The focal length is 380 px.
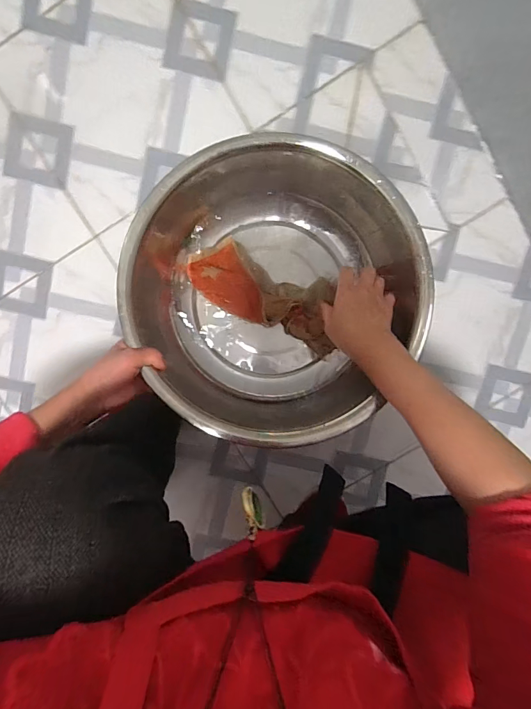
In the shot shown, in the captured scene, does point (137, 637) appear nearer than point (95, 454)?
Yes

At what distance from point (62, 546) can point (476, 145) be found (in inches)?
27.82

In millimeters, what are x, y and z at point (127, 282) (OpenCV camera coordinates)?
(-176, -92, 465)

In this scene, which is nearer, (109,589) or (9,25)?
(109,589)

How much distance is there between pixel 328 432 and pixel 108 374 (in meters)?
0.273

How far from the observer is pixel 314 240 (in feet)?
1.853

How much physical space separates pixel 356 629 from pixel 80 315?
0.571m

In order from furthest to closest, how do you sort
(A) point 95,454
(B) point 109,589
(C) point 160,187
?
(C) point 160,187
(A) point 95,454
(B) point 109,589

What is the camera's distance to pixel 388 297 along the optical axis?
19.86 inches

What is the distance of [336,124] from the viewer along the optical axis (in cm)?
56.8

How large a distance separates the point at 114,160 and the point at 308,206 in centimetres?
31.2

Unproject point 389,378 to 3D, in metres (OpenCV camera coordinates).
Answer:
(0.135, 0.024, 0.422)

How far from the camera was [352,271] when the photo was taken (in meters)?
0.503

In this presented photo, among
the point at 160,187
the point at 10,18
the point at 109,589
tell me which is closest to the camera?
the point at 109,589

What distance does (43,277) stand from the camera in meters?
0.592

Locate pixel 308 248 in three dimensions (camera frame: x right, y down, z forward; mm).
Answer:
(66, -165, 573)

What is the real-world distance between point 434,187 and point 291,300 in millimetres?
296

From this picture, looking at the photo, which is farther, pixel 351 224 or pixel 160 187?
pixel 351 224

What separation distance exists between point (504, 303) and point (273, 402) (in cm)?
42.3

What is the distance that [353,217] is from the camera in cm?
51.5

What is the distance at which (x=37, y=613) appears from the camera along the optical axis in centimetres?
21.5

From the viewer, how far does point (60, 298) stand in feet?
1.979

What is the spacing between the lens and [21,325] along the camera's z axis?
60.4 centimetres
